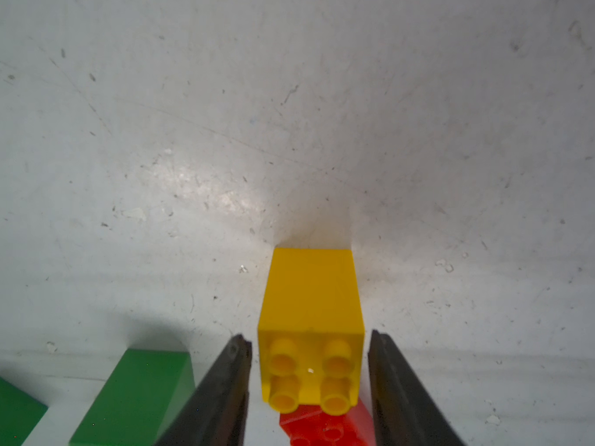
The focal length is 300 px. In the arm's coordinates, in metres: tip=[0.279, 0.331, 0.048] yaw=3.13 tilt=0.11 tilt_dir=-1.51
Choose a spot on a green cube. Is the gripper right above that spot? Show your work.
Green cube: pixel (147, 390)
Where the gripper would land: (313, 351)
Offset right in the image ≈ -0.075 m
Offset up in the image ≈ -0.048 m
Image right, in the arm's axes = (cos(yaw), sin(yaw)) = (cos(3.13), sin(3.13)) = (-1.000, 0.012)
Image up, in the arm's axes = (-sin(yaw), cos(yaw)) = (-0.012, -1.000)
Move = offset right × image right + offset up × image up = -0.075 × (-1.000, 0.012) + (-0.048) × (-0.012, -1.000) = (0.076, 0.047) m
Target = tip + move = (0.279, 0.331) + (0.076, 0.047) = (0.355, 0.378) m
Length of the move = √(0.076² + 0.047²) = 0.089 m
Lined up (within 0.02 m)? 0.089 ≥ 0.02, so no
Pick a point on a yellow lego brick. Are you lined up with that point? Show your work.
Yellow lego brick: pixel (311, 331)
Where the gripper would land: (313, 351)
Offset right in the image ≈ -0.001 m
Offset up in the image ≈ 0.012 m
Image right, in the arm's axes = (cos(yaw), sin(yaw)) = (cos(3.13), sin(3.13)) = (-1.000, 0.012)
Image up, in the arm's axes = (-sin(yaw), cos(yaw)) = (-0.012, -1.000)
Move = offset right × image right + offset up × image up = -0.001 × (-1.000, 0.012) + 0.012 × (-0.012, -1.000) = (0.001, -0.012) m
Target = tip + move = (0.279, 0.331) + (0.001, -0.012) = (0.280, 0.319) m
Length of the move = √(0.001² + (-0.012)²) = 0.012 m
Lined up (within 0.02 m)? 0.012 < 0.02, so yes
